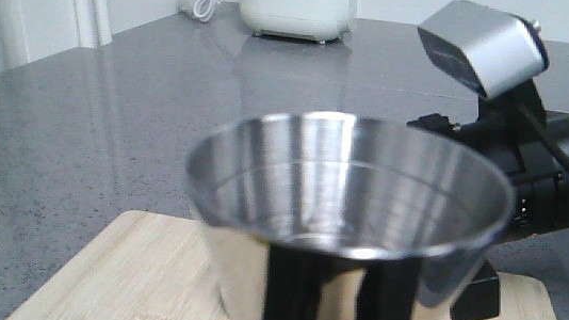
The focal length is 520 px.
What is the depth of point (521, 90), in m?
0.235
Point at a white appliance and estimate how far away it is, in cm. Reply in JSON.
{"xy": [299, 8], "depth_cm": 90.4}
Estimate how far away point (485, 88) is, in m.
0.217
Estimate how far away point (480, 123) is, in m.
0.266
